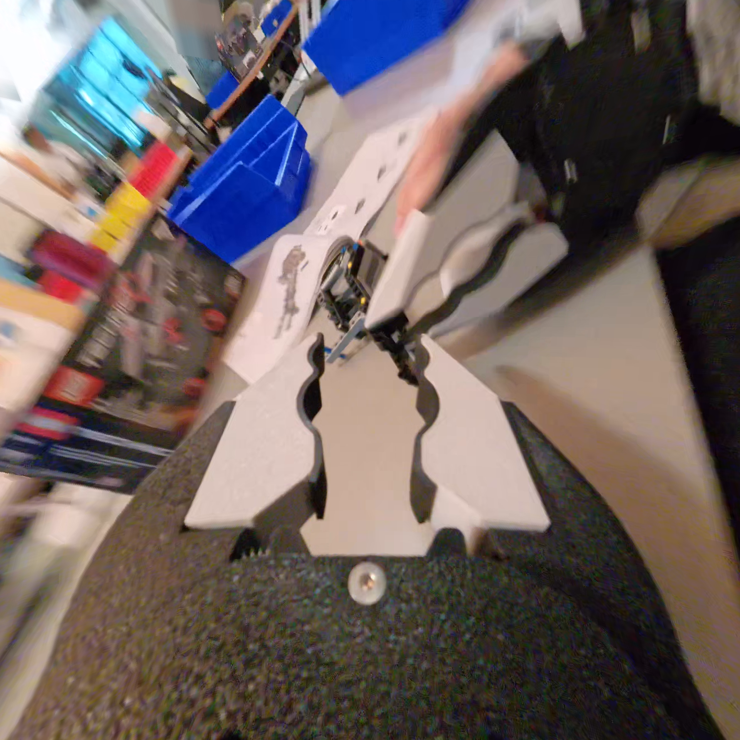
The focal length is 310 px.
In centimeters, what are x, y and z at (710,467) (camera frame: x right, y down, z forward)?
(13.5, 3.9, 12.3)

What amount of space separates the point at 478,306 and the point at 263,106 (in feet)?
1.926

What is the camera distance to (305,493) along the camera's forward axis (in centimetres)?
6.9

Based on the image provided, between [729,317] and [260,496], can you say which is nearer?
[260,496]

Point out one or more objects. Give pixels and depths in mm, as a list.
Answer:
- lego box (132, 353): 332 mm
- open instruction booklet (288, 288): 363 mm

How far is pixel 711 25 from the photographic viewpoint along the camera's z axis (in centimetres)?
10.0

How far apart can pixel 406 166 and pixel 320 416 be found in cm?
29.7

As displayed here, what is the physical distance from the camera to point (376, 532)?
0.186 m

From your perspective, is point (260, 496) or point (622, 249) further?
point (622, 249)

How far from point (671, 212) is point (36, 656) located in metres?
0.708

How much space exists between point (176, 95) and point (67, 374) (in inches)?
150.59

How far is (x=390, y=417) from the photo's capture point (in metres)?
0.218

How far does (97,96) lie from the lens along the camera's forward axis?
4614mm

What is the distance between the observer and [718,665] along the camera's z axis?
102mm

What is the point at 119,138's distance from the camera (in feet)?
12.555

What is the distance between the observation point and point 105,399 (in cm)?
30.6

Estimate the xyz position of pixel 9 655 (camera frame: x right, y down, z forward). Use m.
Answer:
(-0.414, 0.327, 0.356)

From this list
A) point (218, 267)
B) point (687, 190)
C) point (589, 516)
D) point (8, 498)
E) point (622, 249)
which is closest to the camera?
point (589, 516)
